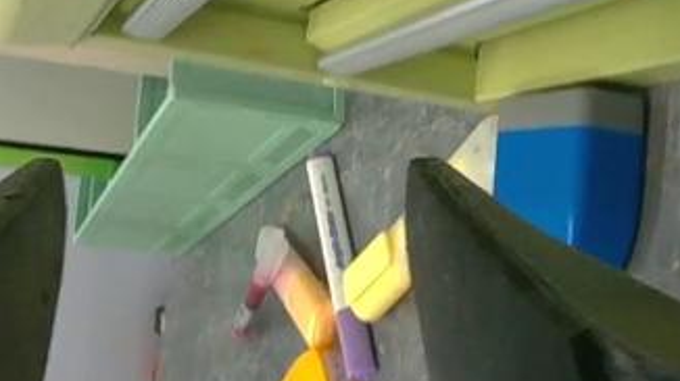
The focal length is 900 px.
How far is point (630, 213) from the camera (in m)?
0.236
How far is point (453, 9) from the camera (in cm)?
20.6
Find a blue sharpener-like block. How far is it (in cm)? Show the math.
Location: (570, 148)
Endpoints: (494, 168), (644, 181)
Apparent size = sqrt((644 - 494)^2 + (181 - 168)^2) = 151 px
Actual size: about 4.3 cm
Depth = focal length * actual size / apparent size = 900 * 4.3 / 151 = 25.6 cm
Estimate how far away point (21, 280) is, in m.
0.117
